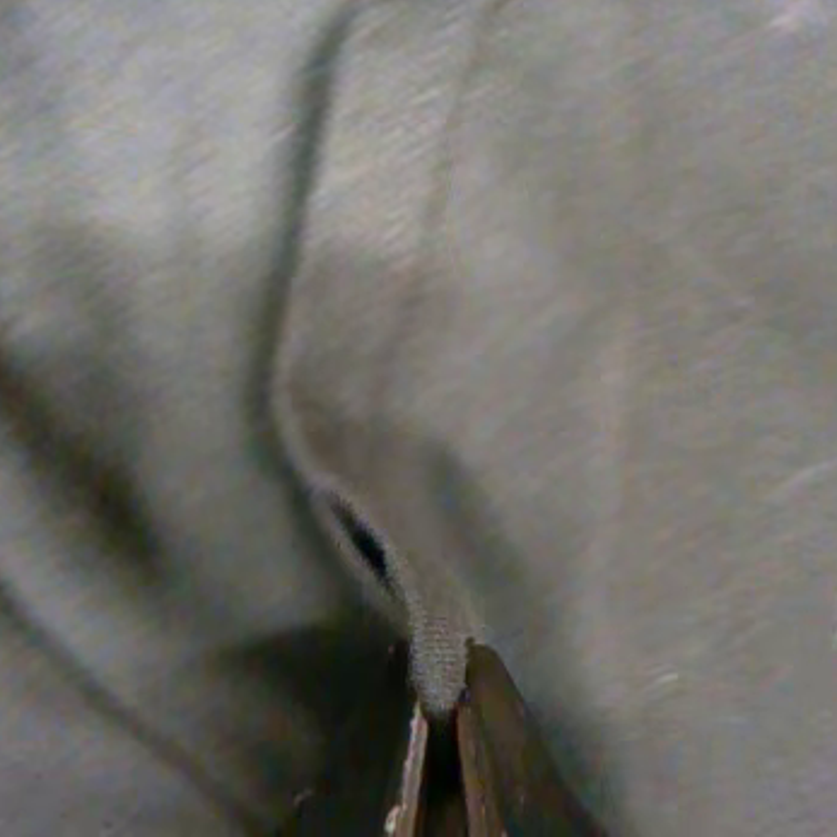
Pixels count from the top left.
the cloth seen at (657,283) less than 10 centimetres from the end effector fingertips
yep
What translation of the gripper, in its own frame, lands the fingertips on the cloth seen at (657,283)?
3.4 centimetres to the right, 3.7 centimetres up, 4.8 centimetres forward
